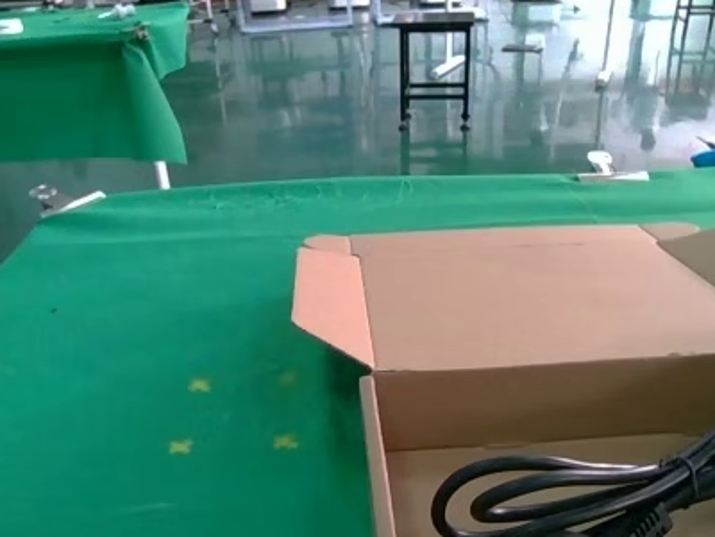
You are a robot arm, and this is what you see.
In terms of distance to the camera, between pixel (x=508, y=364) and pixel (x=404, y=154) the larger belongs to pixel (x=404, y=154).
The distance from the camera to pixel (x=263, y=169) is 2.72 metres.
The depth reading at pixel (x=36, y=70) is 1.51 metres.
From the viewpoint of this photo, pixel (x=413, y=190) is 0.76 metres away.
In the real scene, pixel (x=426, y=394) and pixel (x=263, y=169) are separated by 2.42 metres, point to point.
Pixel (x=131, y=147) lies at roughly 1.60 metres from the camera.
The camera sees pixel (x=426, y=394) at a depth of 0.37 metres.
